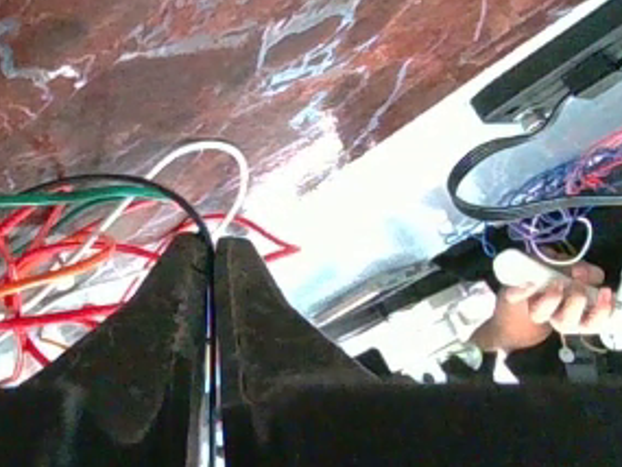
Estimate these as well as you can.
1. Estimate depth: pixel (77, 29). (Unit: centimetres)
Around 13.4 centimetres.
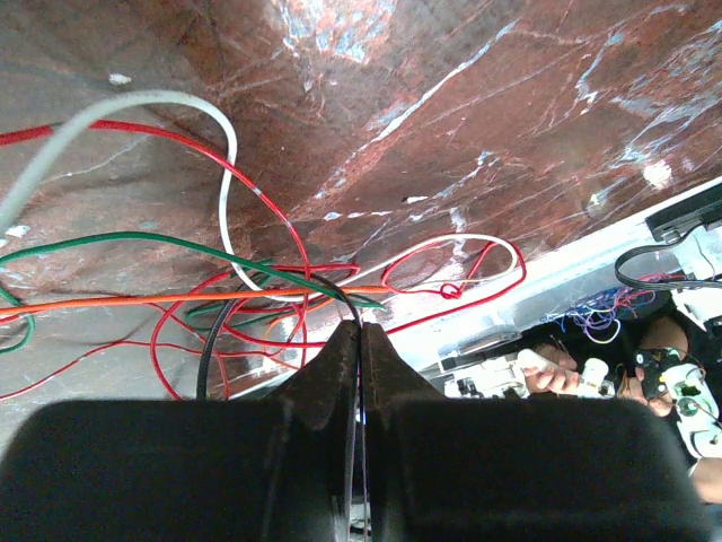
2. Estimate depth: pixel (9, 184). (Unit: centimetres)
Around 9.4 centimetres.
